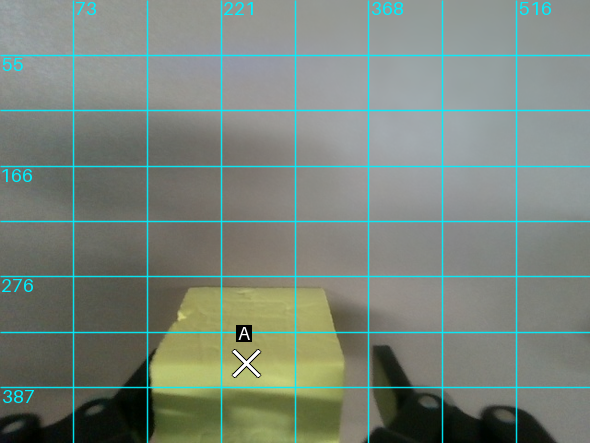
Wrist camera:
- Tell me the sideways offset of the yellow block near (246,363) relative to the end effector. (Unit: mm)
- left by 6 millimetres
